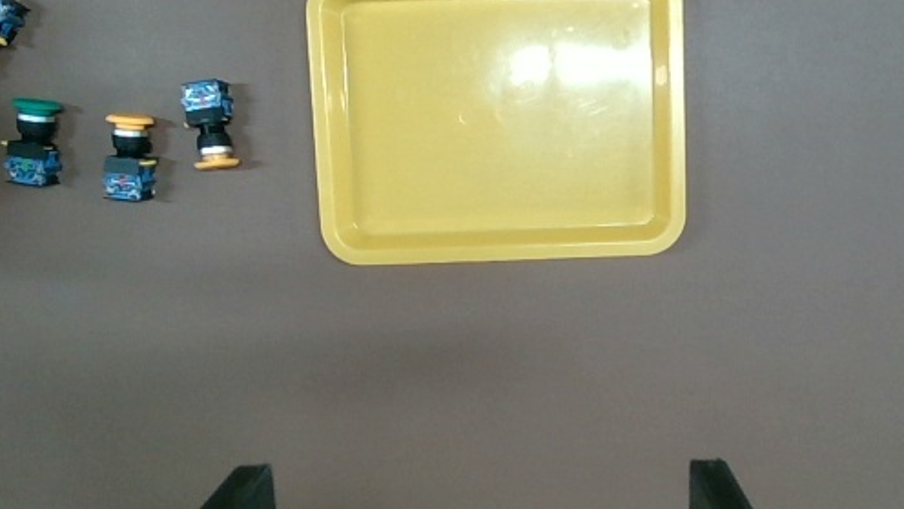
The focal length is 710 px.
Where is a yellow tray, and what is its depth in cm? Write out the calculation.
Position in the image: (332, 104)
Endpoints: (313, 119), (683, 105)
Apparent span = √((683 - 313)² + (119 - 105)²) = 370 px
Physical span ≈ 33.4 cm
Distance from the camera = focal length × physical span / apparent span = 710 × 33.4 / 370 = 64.1 cm
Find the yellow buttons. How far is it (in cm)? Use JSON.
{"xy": [130, 155], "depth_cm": 64.8}
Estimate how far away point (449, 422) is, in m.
0.690
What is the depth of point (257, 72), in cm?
66.0
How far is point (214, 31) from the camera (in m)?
0.657
